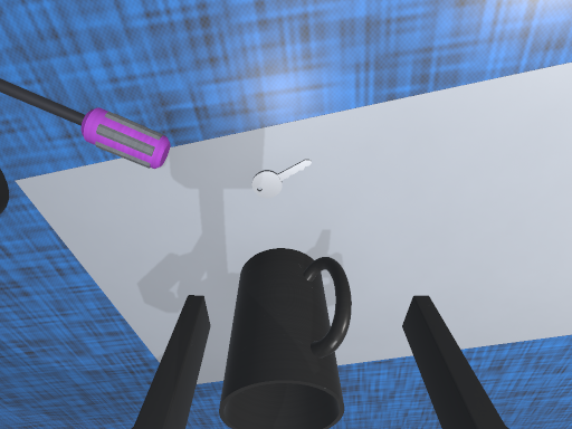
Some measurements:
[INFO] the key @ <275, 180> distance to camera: 21.5cm
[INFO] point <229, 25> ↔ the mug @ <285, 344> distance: 19.1cm
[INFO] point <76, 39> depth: 16.7cm
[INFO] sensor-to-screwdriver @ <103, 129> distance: 17.1cm
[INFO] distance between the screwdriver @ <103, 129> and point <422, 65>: 19.8cm
